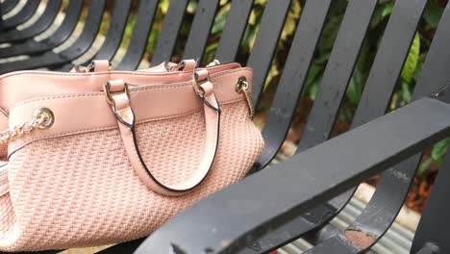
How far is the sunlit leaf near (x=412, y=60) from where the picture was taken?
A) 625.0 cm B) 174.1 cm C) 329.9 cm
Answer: B)
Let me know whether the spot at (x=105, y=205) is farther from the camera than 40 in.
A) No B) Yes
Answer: B)
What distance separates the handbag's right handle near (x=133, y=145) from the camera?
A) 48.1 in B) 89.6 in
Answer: A)
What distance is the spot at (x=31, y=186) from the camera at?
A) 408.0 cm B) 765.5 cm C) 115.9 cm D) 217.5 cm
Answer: C)
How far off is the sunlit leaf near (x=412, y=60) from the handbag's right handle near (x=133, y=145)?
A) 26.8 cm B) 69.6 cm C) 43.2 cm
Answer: B)
